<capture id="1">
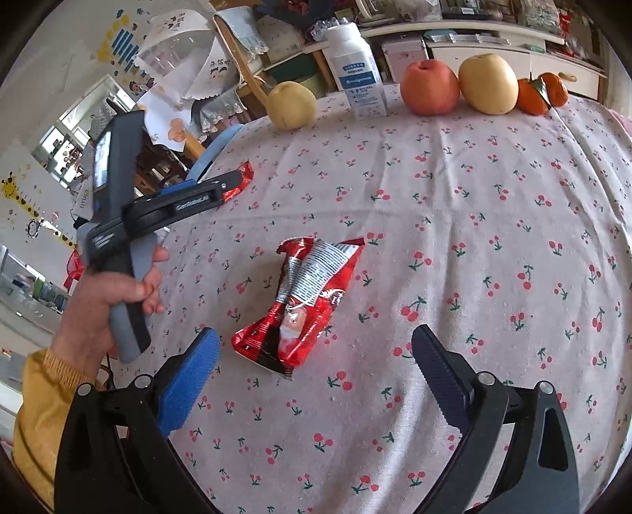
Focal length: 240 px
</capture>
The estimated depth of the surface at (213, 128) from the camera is 51 inches.
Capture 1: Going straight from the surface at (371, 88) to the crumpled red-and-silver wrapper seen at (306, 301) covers 10 inches.
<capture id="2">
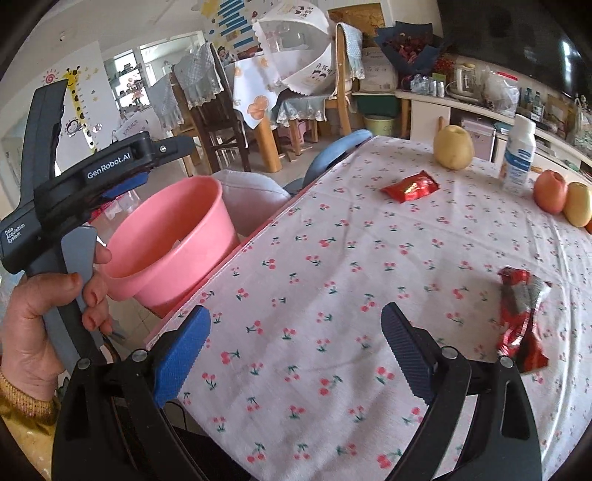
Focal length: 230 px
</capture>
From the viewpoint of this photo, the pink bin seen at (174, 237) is 15 inches away.
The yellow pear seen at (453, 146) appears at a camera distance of 11 inches.
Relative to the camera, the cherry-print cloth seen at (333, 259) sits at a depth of 9 inches.
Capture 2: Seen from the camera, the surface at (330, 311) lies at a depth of 7 inches.
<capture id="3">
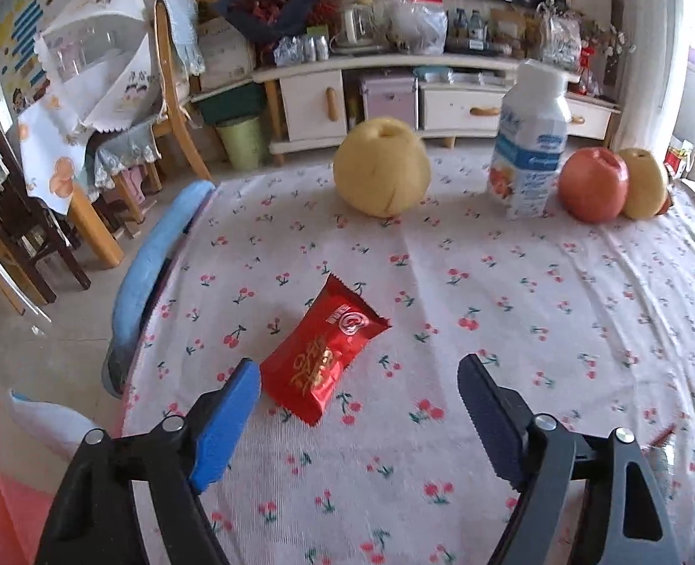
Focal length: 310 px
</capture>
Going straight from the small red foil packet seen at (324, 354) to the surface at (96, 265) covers 57 inches.
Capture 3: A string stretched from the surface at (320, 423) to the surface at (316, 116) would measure 47 inches.
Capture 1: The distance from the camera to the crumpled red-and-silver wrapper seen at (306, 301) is 6 inches.
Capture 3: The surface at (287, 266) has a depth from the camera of 9 inches.
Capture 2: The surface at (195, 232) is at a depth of 9 inches.
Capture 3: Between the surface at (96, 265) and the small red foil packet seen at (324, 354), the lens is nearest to the small red foil packet seen at (324, 354).
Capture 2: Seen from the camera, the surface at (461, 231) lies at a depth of 9 inches.
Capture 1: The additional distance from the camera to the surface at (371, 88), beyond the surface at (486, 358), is 5 inches.
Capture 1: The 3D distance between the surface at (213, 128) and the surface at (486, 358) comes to 66 inches.
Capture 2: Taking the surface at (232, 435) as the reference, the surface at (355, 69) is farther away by 36 inches.
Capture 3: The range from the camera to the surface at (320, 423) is 6 inches.
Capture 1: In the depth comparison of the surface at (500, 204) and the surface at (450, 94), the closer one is the surface at (500, 204).
